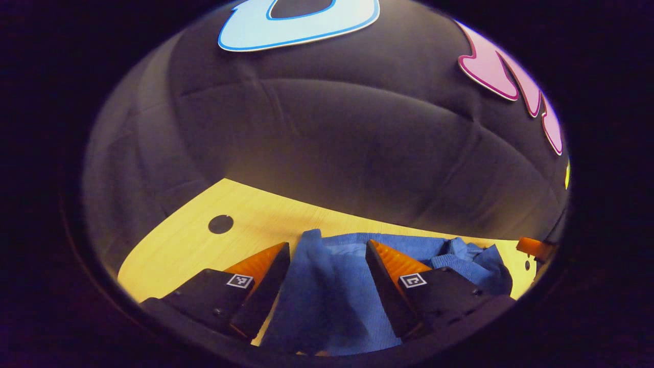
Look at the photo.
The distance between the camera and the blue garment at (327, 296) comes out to 7 inches.
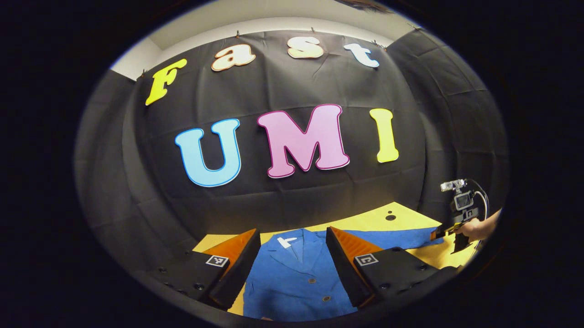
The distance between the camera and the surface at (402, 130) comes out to 24 inches.
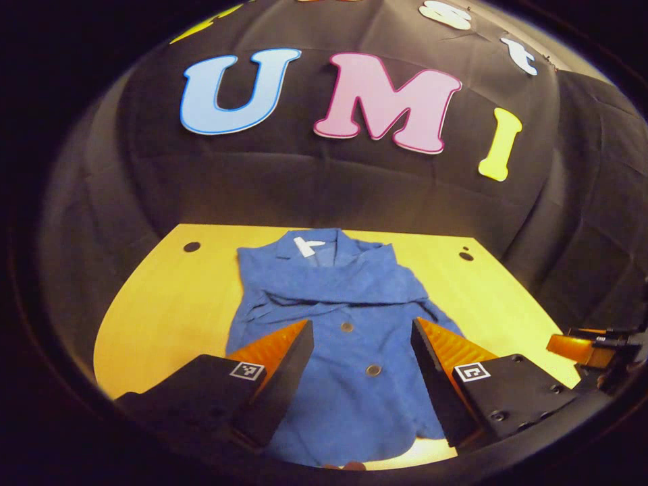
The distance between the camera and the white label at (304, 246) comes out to 23 inches.
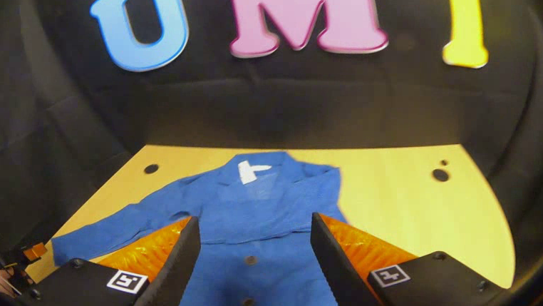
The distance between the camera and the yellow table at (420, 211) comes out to 17 inches.
